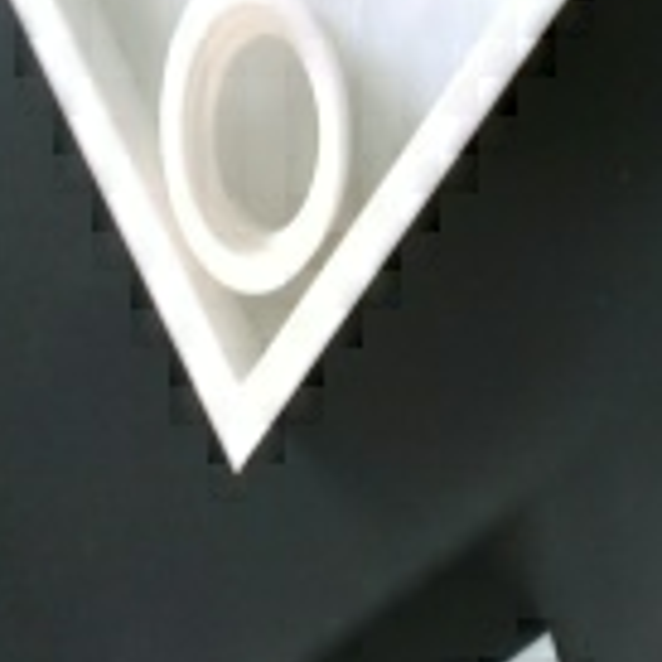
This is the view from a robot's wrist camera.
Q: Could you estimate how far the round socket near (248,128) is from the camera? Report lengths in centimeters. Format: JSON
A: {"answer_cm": 16.7}
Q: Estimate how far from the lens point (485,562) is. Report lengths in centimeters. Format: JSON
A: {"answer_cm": 17.0}
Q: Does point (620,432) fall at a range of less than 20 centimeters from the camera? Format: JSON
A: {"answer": true}
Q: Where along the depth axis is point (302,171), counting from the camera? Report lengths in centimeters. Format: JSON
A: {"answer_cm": 16.6}
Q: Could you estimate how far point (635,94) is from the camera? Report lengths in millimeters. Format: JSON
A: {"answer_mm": 160}
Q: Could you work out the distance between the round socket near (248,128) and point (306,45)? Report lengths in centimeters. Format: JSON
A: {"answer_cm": 3.0}
